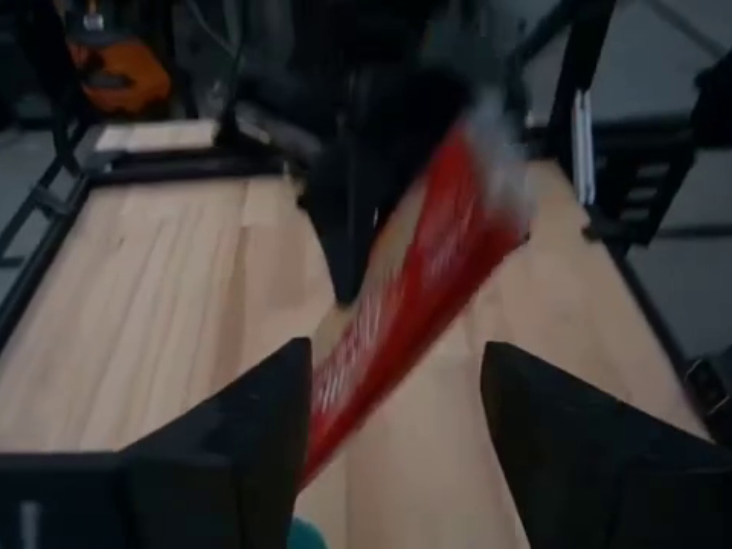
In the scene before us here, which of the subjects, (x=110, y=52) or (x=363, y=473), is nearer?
(x=363, y=473)

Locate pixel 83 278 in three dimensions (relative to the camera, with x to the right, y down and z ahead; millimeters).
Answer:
(-358, 5, 616)

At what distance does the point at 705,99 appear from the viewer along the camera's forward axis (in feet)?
2.54

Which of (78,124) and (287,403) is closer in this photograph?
(287,403)

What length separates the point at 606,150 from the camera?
30.70 inches

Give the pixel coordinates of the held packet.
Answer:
[426, 250]

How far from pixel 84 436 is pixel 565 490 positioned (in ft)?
1.65

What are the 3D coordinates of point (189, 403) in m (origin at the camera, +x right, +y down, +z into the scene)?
(-0.175, 0.128, 0.486)

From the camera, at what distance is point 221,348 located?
53.4 cm

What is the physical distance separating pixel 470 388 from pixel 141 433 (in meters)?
0.32

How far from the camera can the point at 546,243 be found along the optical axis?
0.65m

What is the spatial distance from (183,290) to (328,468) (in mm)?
291

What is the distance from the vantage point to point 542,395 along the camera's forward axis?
0.259 ft

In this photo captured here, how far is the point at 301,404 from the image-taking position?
9.1cm

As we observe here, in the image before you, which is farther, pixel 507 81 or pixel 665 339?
pixel 665 339

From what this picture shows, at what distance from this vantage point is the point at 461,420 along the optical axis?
18.46 inches

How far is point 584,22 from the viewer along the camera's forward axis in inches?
23.99

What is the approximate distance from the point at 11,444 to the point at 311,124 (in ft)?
1.43
